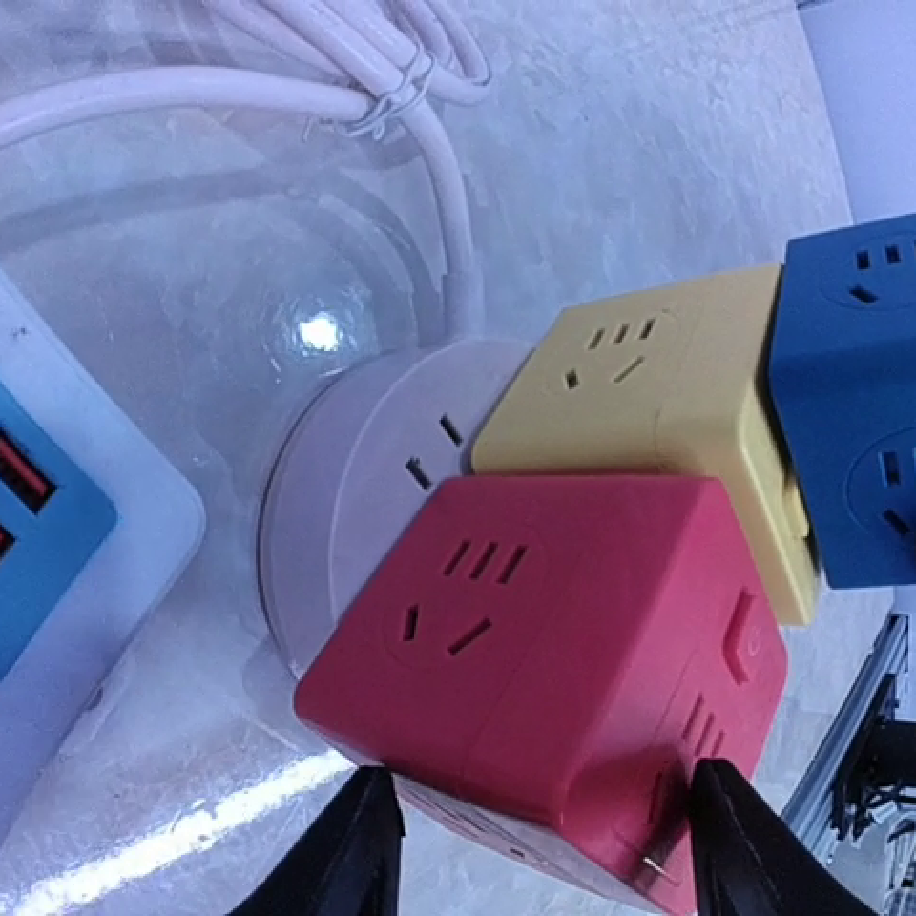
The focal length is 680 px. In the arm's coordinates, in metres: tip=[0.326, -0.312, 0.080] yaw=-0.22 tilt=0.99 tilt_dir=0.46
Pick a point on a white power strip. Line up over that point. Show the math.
White power strip: at (29, 621)
Going straight down, the gripper lands at: (542, 793)
Error right in the image ≈ -0.064 m
Error up in the image ≈ 0.028 m
Image right, in the arm's axes = (cos(yaw), sin(yaw)) = (cos(-0.22), sin(-0.22)) = (0.976, -0.218)
Image up, in the arm's axes = (-sin(yaw), cos(yaw)) = (0.218, 0.976)
Move = error right × image right + error up × image up = -0.064 × (0.976, -0.218) + 0.028 × (0.218, 0.976) = (-0.056, 0.041) m
Goal = tip + move = (0.326, -0.312) + (-0.056, 0.041) = (0.270, -0.271) m
Distance to move = √((-0.056)² + 0.041²) = 0.069 m
Lined up before the move (within 0.02 m)? 0.069 ≥ 0.02, so no
